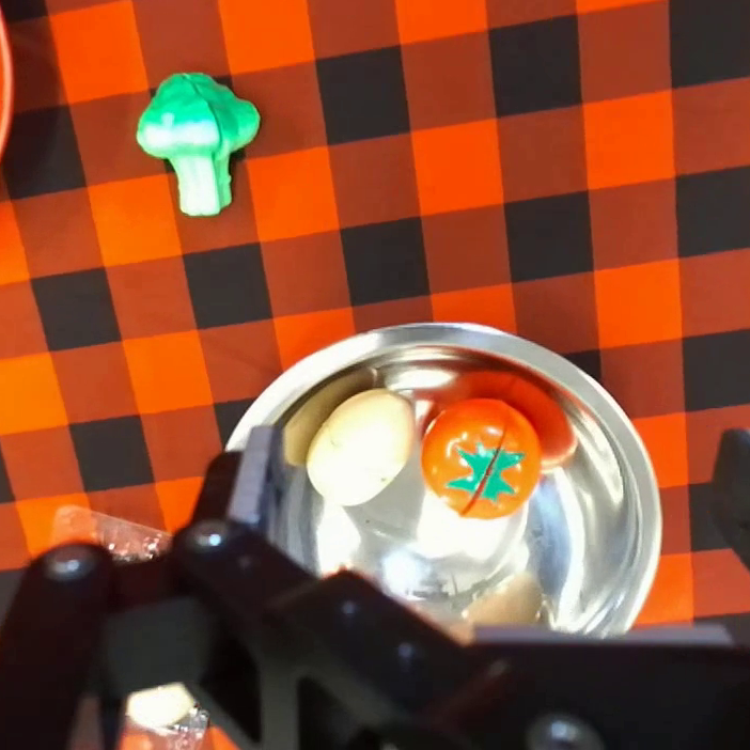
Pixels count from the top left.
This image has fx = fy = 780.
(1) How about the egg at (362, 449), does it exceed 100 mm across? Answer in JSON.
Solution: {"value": false}
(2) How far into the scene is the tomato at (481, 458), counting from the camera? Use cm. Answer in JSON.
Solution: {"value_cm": 36.9}
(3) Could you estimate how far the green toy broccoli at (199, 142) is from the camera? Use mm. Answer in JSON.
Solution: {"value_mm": 331}
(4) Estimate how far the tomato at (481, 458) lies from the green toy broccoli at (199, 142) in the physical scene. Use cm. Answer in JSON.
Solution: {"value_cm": 19.0}
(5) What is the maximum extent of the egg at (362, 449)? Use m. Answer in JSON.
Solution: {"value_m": 0.063}
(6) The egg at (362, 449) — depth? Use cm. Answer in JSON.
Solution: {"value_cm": 38.0}
